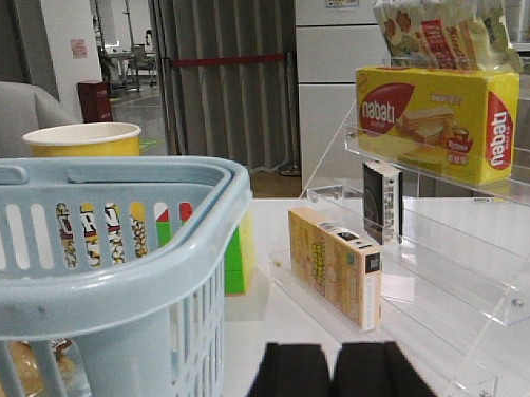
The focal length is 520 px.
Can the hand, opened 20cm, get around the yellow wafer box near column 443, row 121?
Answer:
yep
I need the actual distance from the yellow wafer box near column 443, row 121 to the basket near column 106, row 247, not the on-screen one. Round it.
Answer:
Estimated: 31cm.
